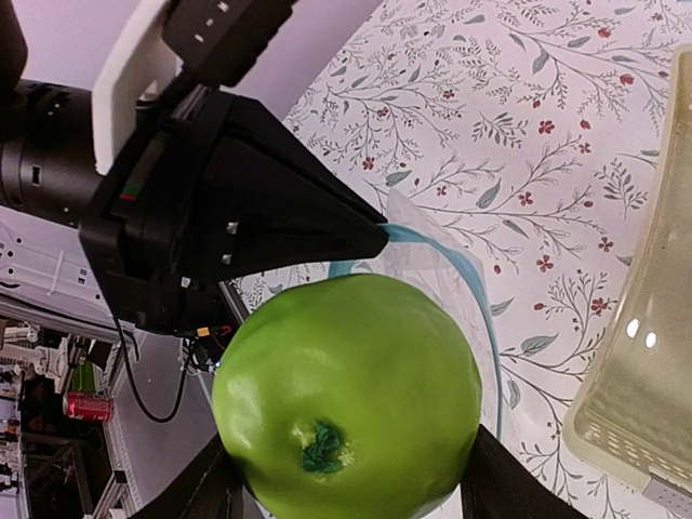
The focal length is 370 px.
Depth comparison of the green apple located at (346, 395) and point (554, 366): the farther is point (554, 366).
In this photo, of point (311, 101) and point (297, 233), the more distant one is point (311, 101).
In this photo, of point (413, 341) and point (64, 426), the one closer to the camera is point (413, 341).
Point (539, 109) appears at a camera distance of 0.313 m.
